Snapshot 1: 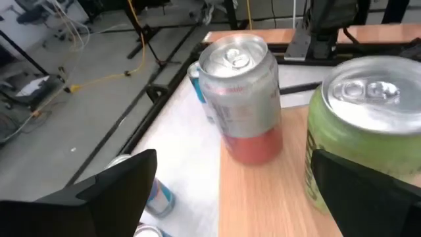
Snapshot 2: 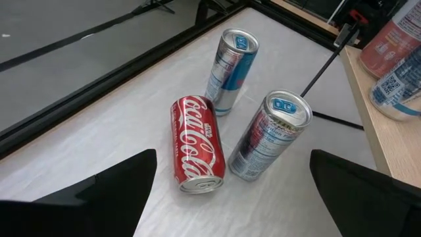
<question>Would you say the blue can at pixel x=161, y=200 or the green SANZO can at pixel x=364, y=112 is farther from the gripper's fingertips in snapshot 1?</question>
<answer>blue can</answer>
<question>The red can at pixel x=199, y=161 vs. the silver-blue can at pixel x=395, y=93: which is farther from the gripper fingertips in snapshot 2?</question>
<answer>silver-blue can</answer>
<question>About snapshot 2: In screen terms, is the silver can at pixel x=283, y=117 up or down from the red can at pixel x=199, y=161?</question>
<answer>up</answer>
